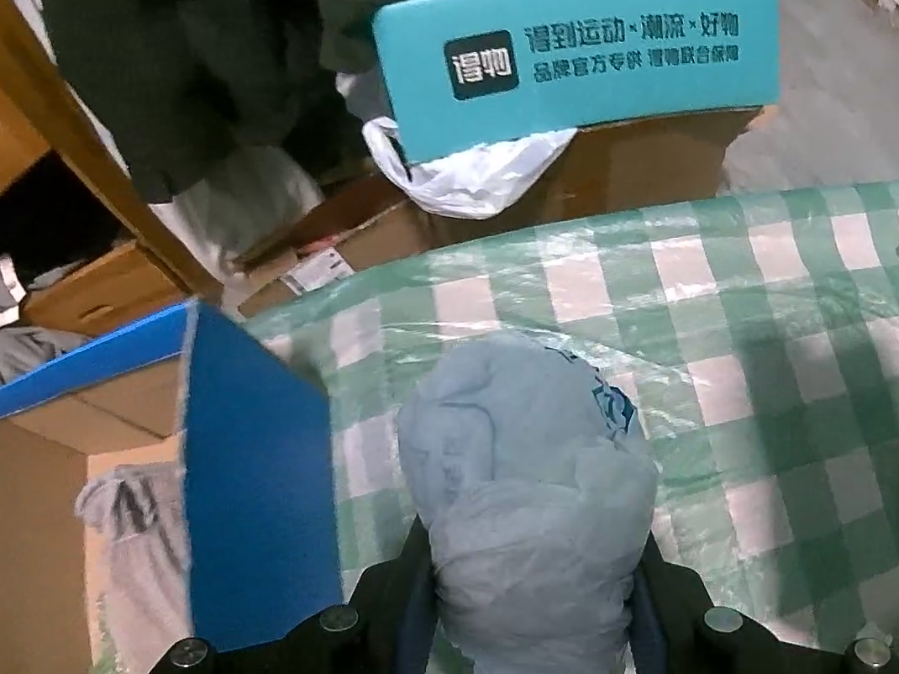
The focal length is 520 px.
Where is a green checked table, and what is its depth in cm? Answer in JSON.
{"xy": [782, 359], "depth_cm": 25.3}
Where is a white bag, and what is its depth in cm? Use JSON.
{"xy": [470, 175], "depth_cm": 39.1}
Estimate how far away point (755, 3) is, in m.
0.32
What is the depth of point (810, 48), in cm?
90.7
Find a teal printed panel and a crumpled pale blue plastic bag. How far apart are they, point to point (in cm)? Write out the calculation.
Teal printed panel: pixel (580, 47), depth ≈ 33.5 cm
Crumpled pale blue plastic bag: pixel (530, 502), depth ≈ 8.7 cm
Difference across the image ≈ 28.6 cm
Depth difference = 33.5 - 8.7 = 24.8 cm
Distance = √(difference across the image² + depth difference²) = √(28.6² + 24.8²) = 37.9 cm
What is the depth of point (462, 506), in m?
0.09
